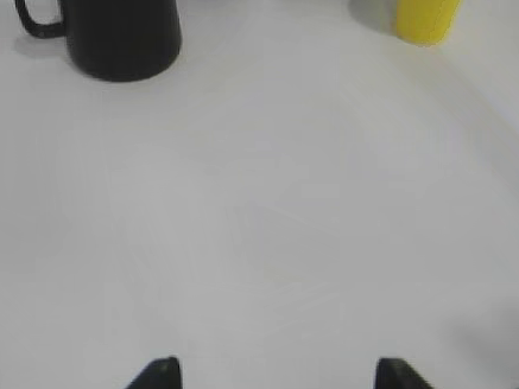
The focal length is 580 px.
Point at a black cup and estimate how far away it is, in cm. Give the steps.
Pixel: (122, 27)
Edge pixels: (26, 30), (179, 30)
Span in pixels = 179 − 26 = 153 px
Actual span ≈ 11.5 cm
Distance = focal length × actual span / span in pixels = 580 × 11.5 / 153 = 43.6 cm
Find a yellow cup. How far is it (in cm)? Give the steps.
Pixel: (430, 10)
Edge pixels: (396, 12), (457, 12)
Span in pixels = 457 − 396 = 61 px
Actual span ≈ 4.8 cm
Distance = focal length × actual span / span in pixels = 580 × 4.8 / 61 = 45.6 cm
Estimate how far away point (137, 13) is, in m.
0.42
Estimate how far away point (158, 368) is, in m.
0.11
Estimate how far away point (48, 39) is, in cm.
49.2
